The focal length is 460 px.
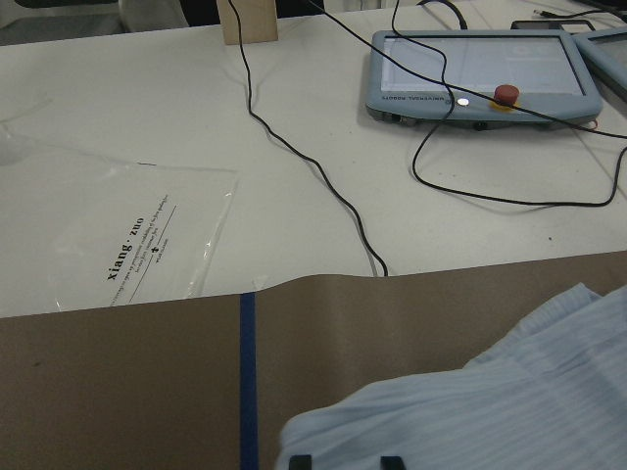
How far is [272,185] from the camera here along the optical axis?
54.9cm

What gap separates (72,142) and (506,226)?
0.55 metres

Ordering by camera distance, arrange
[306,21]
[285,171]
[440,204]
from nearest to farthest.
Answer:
1. [440,204]
2. [285,171]
3. [306,21]

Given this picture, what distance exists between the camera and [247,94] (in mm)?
679

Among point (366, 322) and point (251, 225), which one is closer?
point (366, 322)

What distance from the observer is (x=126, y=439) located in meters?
0.26

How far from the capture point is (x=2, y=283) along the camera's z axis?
0.44 meters

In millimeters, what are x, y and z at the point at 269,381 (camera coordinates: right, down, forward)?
(-27, 88, 280)

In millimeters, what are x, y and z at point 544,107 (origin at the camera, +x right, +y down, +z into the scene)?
(304, -172, 600)

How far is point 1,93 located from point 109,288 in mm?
452

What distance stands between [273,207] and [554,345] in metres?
0.33

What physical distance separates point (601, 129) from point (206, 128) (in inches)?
21.22

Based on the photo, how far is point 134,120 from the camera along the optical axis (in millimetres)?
636

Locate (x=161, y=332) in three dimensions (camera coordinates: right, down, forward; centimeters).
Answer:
(-10.1, 6.3, 30.1)

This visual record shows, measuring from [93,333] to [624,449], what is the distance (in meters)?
0.33

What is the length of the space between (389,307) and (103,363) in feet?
0.62

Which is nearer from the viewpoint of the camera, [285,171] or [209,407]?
[209,407]

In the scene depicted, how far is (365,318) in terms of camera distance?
30.7 centimetres

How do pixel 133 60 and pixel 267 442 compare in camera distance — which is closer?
pixel 267 442

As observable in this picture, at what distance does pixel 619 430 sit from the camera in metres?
0.26

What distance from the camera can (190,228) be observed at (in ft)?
1.64

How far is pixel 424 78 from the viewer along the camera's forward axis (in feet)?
2.11

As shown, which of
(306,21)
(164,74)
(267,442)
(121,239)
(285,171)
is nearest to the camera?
(267,442)
